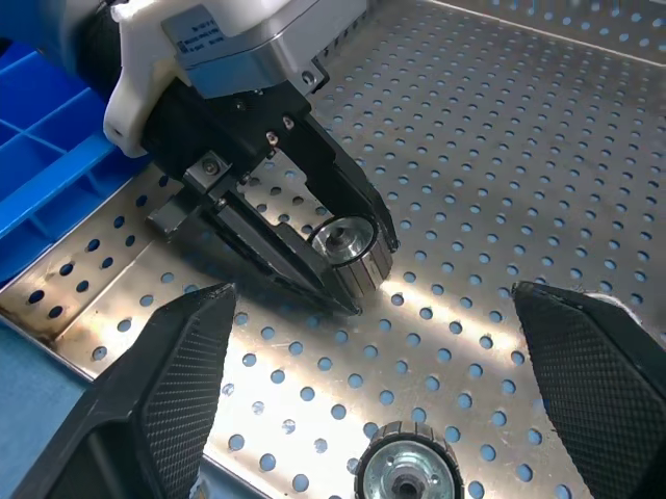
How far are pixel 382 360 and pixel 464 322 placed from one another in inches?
1.94

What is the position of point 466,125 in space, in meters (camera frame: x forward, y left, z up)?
(0.302, -0.103, 0.092)

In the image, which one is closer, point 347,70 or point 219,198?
point 219,198

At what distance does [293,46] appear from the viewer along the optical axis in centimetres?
10.6

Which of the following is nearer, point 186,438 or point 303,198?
point 186,438

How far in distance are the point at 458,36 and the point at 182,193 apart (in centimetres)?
31.1

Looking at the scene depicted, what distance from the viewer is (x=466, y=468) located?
0.177 metres

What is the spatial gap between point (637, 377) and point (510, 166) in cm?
24.2

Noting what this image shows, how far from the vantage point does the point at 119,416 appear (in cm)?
5.9

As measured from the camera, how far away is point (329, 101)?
1.027 ft

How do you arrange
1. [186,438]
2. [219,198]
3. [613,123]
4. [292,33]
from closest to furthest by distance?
[186,438]
[292,33]
[219,198]
[613,123]

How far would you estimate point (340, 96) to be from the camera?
315mm

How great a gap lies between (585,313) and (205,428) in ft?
0.251

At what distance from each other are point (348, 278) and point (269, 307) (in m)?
0.046

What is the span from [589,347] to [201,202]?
0.459 feet

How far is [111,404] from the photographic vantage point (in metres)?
0.061

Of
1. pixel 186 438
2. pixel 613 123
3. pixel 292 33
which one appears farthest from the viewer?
pixel 613 123

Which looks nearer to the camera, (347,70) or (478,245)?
(478,245)

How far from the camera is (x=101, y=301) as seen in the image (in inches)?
8.50

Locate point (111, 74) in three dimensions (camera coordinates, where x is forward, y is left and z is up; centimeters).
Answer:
(15.7, 8.3, 6.8)

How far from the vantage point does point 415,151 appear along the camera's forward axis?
0.286 metres

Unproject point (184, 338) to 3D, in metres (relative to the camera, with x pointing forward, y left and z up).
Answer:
(0.074, 0.026, -0.016)

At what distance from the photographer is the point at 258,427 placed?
0.603 feet
